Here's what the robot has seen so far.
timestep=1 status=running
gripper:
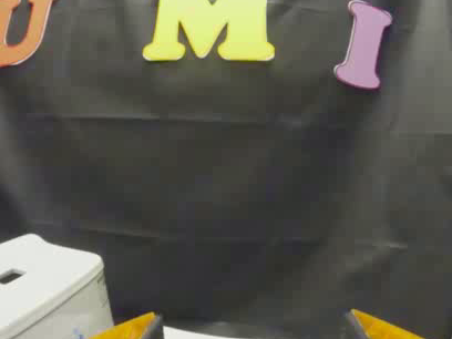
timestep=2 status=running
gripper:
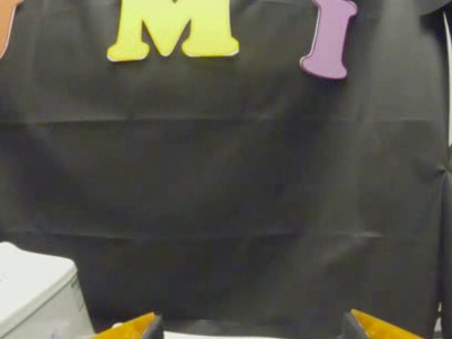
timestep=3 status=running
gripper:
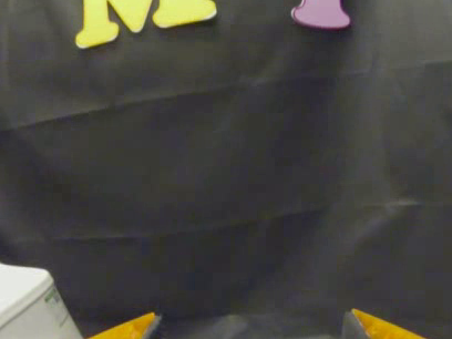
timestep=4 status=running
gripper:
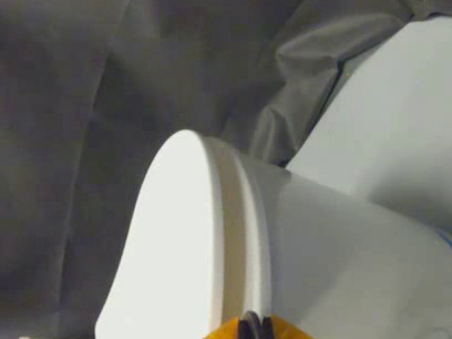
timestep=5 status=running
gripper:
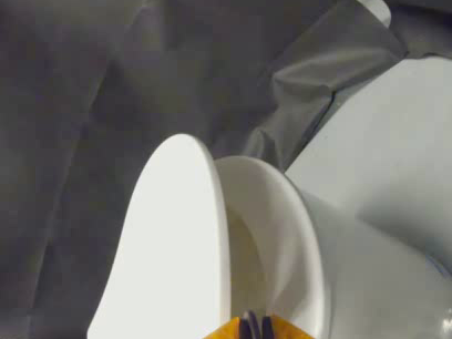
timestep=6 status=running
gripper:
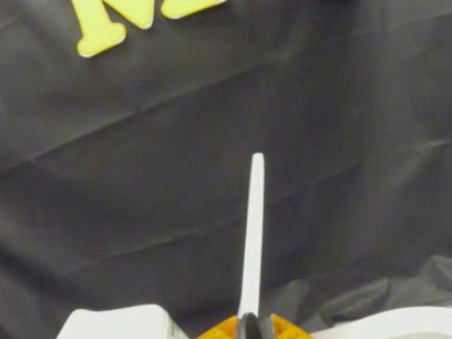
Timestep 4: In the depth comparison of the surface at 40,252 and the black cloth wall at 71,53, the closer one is the black cloth wall at 71,53.
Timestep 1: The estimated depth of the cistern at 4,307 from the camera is 14.0 inches.
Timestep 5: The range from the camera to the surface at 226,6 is 31.7 inches.
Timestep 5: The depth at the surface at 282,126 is 41.3 inches.
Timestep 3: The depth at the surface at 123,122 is 35.7 inches.
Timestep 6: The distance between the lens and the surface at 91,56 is 31.0 inches.
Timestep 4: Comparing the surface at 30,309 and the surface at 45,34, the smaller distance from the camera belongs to the surface at 45,34.
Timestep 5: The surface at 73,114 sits 33.1 inches from the camera.
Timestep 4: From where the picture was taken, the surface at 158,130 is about 37.7 inches away.
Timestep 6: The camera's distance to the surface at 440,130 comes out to 34.7 inches.
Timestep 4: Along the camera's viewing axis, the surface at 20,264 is 35.4 inches out.
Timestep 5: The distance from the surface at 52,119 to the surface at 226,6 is 21.2 inches.
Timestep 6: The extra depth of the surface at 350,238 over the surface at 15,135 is 8.4 inches.
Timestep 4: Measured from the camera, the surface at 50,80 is 30.9 inches away.
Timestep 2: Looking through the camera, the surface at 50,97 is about 38.6 inches away.
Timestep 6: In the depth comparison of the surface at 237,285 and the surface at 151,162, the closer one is the surface at 151,162.
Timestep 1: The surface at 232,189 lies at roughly 41.4 inches from the camera.
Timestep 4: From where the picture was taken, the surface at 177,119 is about 37.8 inches away.
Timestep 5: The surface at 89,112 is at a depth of 33.8 inches.
